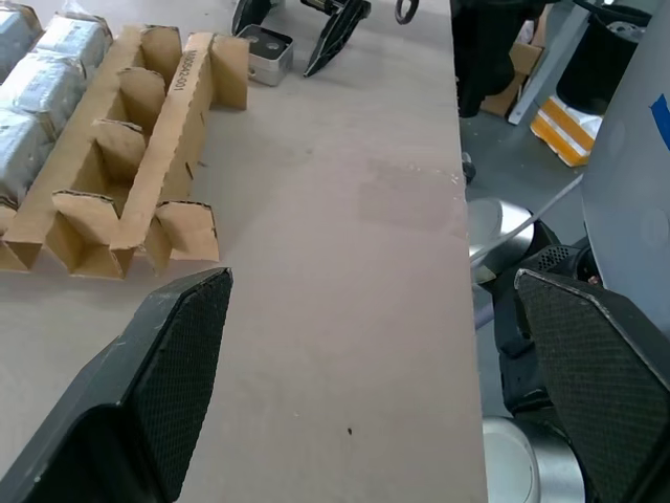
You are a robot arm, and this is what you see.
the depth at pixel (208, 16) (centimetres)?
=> 35.1cm
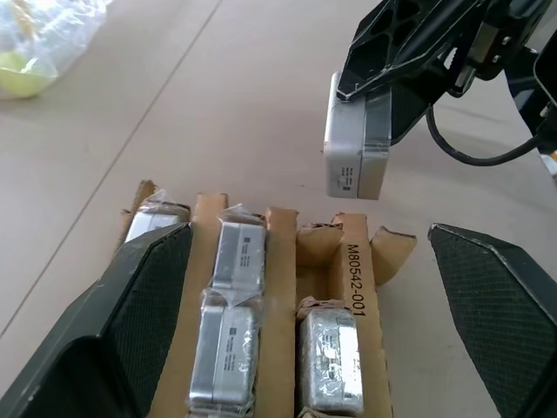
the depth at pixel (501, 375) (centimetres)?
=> 6.9cm
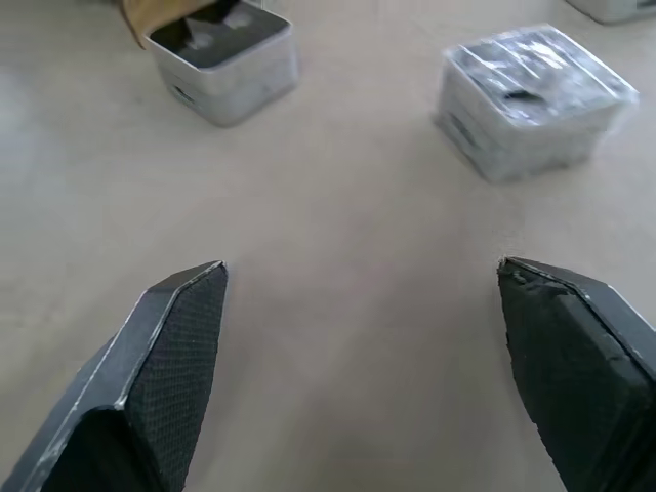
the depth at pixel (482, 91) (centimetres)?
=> 11.6cm
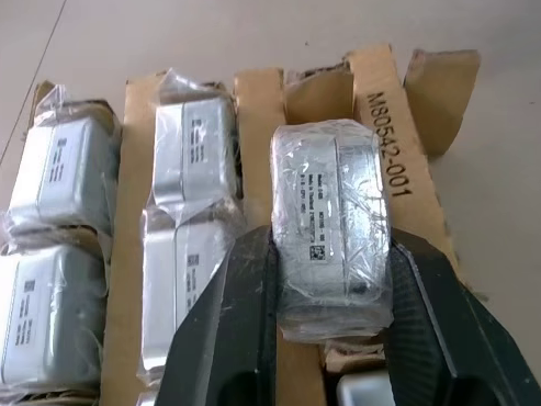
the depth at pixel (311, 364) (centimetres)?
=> 10.8cm
